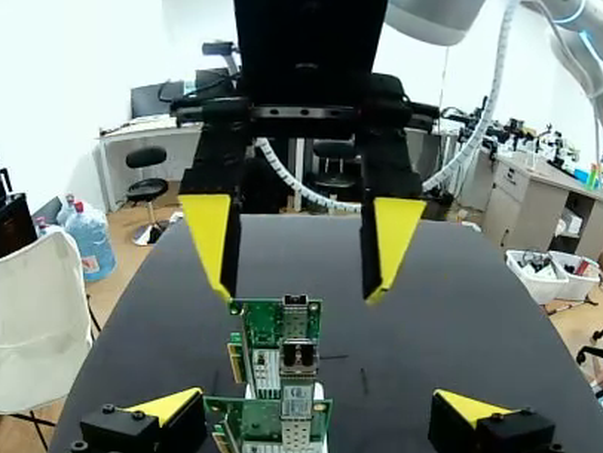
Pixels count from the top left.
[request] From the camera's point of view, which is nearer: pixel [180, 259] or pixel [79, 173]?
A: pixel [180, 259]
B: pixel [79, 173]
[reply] A: pixel [180, 259]
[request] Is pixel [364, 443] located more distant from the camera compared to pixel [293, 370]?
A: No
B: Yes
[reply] B: Yes
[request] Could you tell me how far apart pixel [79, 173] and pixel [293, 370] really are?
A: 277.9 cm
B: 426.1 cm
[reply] A: 277.9 cm
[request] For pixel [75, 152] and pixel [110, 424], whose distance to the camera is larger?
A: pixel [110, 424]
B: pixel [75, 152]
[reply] B: pixel [75, 152]
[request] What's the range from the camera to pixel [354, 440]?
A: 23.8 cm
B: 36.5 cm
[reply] A: 23.8 cm
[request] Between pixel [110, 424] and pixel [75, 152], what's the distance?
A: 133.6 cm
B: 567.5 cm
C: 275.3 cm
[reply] C: 275.3 cm
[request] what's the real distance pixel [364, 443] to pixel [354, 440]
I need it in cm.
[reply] 1.1 cm
